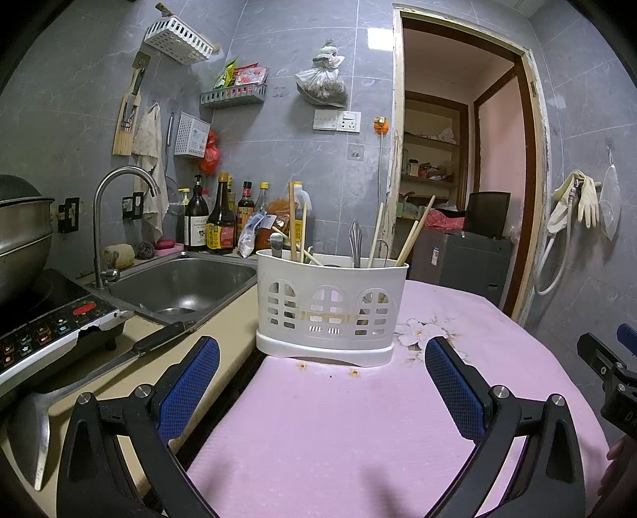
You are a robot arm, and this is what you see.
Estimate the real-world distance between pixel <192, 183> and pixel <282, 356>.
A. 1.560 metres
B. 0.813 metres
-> B
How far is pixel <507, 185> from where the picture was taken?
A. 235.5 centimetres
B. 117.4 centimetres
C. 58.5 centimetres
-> B
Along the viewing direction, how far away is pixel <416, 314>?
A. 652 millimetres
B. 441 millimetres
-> B
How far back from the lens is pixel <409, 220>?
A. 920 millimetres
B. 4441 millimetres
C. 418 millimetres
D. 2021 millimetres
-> D
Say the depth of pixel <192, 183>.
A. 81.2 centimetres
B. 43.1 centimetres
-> A
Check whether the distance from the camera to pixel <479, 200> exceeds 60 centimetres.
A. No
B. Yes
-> B
